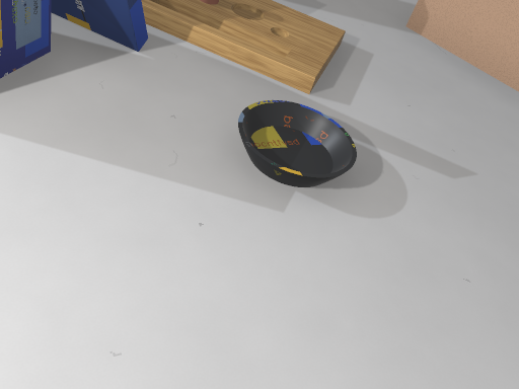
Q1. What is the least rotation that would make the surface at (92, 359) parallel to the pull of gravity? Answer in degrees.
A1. 90 degrees

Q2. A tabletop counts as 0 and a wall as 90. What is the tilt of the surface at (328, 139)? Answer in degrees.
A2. 58 degrees

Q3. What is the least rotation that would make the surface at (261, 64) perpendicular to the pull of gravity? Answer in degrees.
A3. 90 degrees

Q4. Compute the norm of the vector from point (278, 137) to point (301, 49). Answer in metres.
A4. 0.109 metres

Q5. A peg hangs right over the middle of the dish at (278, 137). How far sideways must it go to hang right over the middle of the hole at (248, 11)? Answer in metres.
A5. 0.164 metres

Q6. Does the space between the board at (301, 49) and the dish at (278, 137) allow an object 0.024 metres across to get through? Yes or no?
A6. Yes

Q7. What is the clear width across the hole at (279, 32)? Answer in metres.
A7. 0.015 metres

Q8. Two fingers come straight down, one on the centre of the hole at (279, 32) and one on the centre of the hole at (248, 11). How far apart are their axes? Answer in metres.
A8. 0.034 metres

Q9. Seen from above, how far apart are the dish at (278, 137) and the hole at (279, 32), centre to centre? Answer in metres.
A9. 0.139 metres

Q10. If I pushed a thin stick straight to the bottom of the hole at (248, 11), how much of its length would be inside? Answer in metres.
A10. 0.004 metres

